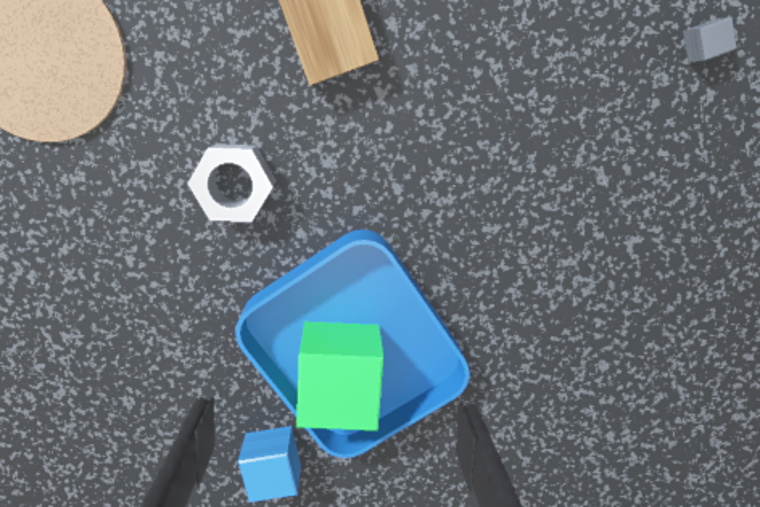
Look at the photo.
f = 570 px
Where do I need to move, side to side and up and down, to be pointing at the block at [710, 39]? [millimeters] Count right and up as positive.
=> (187, 122)
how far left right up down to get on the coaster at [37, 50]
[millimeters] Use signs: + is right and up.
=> (-157, 118)
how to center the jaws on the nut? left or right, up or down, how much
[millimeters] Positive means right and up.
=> (-69, 45)
